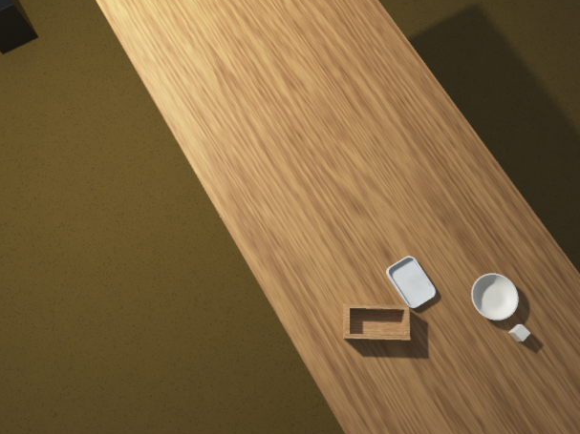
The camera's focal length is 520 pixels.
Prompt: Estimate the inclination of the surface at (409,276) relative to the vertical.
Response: Roughly 90 degrees.

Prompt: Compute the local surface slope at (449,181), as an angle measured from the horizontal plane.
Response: Roughly 0 degrees.

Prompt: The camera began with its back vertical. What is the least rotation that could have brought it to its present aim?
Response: Roughly 75 degrees.

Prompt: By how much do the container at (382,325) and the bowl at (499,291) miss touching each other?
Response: Roughly 132 mm.

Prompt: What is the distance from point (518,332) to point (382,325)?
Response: Roughly 266 mm.

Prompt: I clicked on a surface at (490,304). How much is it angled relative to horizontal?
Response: Roughly 2 degrees.

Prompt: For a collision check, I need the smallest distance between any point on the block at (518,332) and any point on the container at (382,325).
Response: Roughly 208 mm.

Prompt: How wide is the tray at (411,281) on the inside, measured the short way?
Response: Roughly 62 mm.

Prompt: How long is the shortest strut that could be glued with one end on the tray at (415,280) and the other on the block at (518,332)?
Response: Roughly 165 mm.

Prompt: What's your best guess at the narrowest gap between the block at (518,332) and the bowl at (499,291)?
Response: Roughly 25 mm.

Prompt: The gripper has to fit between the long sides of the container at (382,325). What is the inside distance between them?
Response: Roughly 50 mm.

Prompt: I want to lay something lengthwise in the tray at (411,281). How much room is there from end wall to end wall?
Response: Roughly 91 mm.

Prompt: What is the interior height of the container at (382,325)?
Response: Roughly 28 mm.

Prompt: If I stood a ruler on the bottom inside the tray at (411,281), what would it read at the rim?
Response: Roughly 8 mm.

